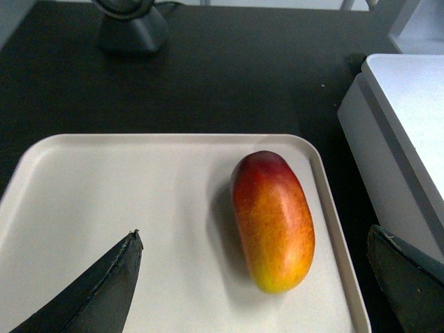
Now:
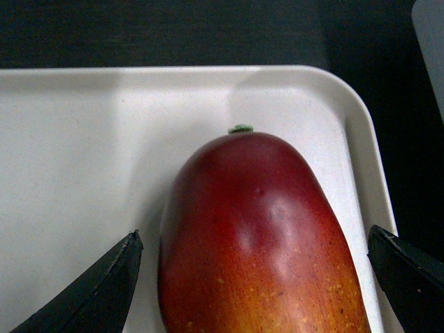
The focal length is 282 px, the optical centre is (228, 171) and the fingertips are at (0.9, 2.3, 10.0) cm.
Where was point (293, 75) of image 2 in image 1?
[283, 138]
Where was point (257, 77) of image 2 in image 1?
[266, 139]
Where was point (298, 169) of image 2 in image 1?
[285, 164]
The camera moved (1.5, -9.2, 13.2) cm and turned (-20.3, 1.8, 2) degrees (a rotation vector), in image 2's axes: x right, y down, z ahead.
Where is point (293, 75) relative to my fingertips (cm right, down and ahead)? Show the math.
Same point in image 1: (283, 138)
Lens distortion: small
With the camera's turn undone = (283, 138) rotated by (20.3, -1.8, -2) degrees = (276, 26)
Shift in y = 26 − 75 = -49 px
Pixels from centre = 26 − 171 = -145 px
Depth = (focal length × move down − pixels from centre × move ahead) ÷ shift = (282 × (-9.2) − (-145) × 13.2) ÷ (-49) = (-2594.4 − (-1914)) ÷ (-49) = -680.4 ÷ (-49) = 13.9 cm
Right of the camera = (x − centre x) × depth ÷ focal length = (293 − 228) × 13.9 ÷ 282 = 3.2 cm
Down from the camera = (y − centre y) × depth ÷ focal length = (75 − 171) × 13.9 ÷ 282 = -4.7 cm
Offset = (right, down, depth) − fingertips = (3.2, -4.7, 13.9) − (0.9, 2.3, 10.0) = (2.3, -7.0, 3.9) cm
Between the fingers? no
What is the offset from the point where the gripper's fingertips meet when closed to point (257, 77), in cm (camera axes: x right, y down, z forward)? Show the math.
Same point in image 1: (266, 139)
Lens distortion: small
With the camera's turn undone = (266, 139) rotated by (20.3, -1.8, -2) degrees = (258, 28)
Shift in y = 28 − 77 = -49 px
Pixels from centre = 28 − 171 = -143 px
Depth = (focal length × move down − pixels from centre × move ahead) ÷ shift = (282 × (-9.2) − (-143) × 13.2) ÷ (-49) = (-2594.4 − (-1887.6)) ÷ (-49) = -706.8 ÷ (-49) = 14.4 cm
Right of the camera = (x − centre x) × depth ÷ focal length = (257 − 228) × 14.4 ÷ 282 = 1.5 cm
Down from the camera = (y − centre y) × depth ÷ focal length = (77 − 171) × 14.4 ÷ 282 = -4.8 cm
Offset = (right, down, depth) − fingertips = (1.5, -4.8, 14.4) − (0.9, 2.3, 10.0) = (0.6, -7.1, 4.4) cm
Between the fingers? no
